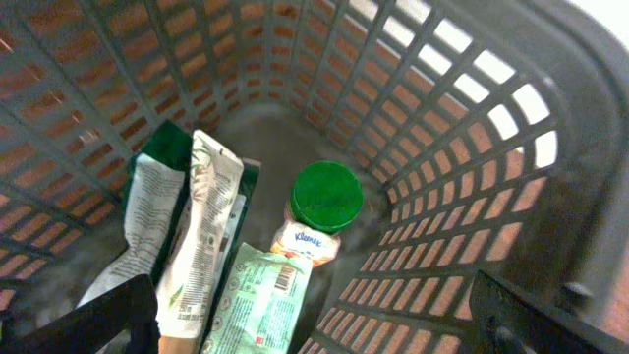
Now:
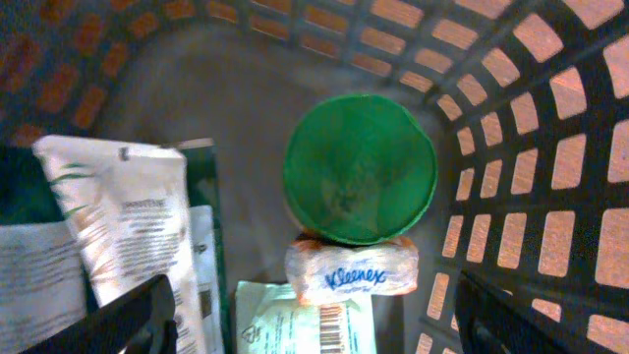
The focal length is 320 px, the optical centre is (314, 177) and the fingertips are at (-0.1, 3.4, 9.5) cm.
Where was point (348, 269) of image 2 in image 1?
[306, 234]
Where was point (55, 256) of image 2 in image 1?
[170, 184]
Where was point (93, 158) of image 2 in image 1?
[211, 147]
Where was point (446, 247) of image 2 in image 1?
[363, 267]
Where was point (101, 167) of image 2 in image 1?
[213, 153]
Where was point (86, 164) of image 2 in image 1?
[209, 149]
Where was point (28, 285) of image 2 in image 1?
[157, 191]
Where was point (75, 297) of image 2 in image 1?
[172, 205]
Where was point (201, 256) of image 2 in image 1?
[231, 219]
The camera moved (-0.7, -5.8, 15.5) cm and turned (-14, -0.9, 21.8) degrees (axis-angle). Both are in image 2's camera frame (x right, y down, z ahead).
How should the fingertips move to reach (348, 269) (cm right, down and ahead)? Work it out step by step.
In image 1: (306, 234)
Lens distortion: small
Without the rotation = (306, 234) rotated by (14, 0.9, -21.8) degrees = (318, 155)
Parallax in y = 155 − 269 = -114 px
Pixels from centre = 155 − 177 = -22 px
Depth = (focal length × move down − pixels from centre × move ahead) / parallax = (320 × (-5.8) − (-22) × 15.5) / (-114) = (-1856 − (-341)) / (-114) = -1515 / (-114) = 13.3 cm
Right of the camera = (x − centre x) × depth / focal length = (348 − 314) × 13.3 / 320 = 1.4 cm
Down from the camera = (y − centre y) × depth / focal length = (269 − 177) × 13.3 / 320 = 3.8 cm
Offset = (right, down, depth) − fingertips = (1.4, 3.8, 13.3) − (-0.1, 3.4, 9.5) = (1.5, 0.4, 3.8) cm
Would the fingertips close on that exact spot? no
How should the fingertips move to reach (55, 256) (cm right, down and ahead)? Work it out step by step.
In image 1: (170, 184)
Lens distortion: small
Without the rotation = (170, 184) rotated by (14, 0.9, -21.8) degrees = (174, 160)
Parallax in x = 174 − 55 = 119 px
Pixels from centre = 174 − 314 = -140 px
Depth = (focal length × move right − pixels from centre × move ahead) / parallax = (320 × (-0.7) − (-140) × 15.5) / 119 = (-224 − (-2170)) / 119 = 1946 / 119 = 16.4 cm
Right of the camera = (x − centre x) × depth / focal length = (55 − 314) × 16.4 / 320 = -13.3 cm
Down from the camera = (y − centre y) × depth / focal length = (256 − 177) × 16.4 / 320 = 4.0 cm
Offset = (right, down, depth) − fingertips = (-13.3, 4.0, 16.4) − (-0.1, 3.4, 9.5) = (-13.2, 0.6, 6.9) cm
Would the fingertips close on that exact spot? no
